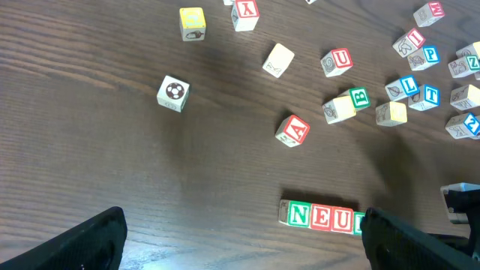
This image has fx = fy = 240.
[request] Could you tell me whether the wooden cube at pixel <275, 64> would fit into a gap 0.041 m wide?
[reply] yes
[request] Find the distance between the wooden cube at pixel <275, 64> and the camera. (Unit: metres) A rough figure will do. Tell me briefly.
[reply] The estimated depth of the wooden cube at pixel <275, 64> from the camera is 0.34 m.
